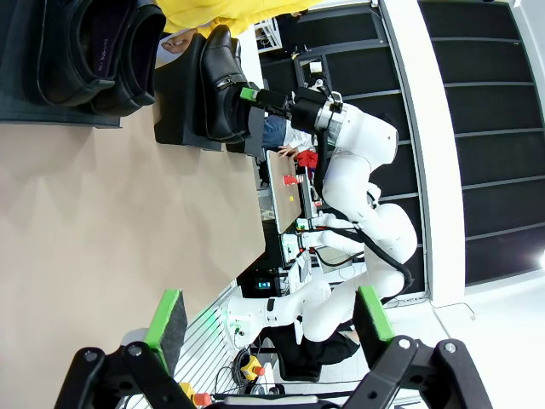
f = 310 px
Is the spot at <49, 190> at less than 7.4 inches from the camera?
No.
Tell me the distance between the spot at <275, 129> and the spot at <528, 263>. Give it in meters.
Around 4.702 meters, point to point.
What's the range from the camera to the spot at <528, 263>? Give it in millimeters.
3786 millimeters.
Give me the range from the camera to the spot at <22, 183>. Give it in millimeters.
That's 284 millimeters.
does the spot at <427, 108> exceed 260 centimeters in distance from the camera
Yes.
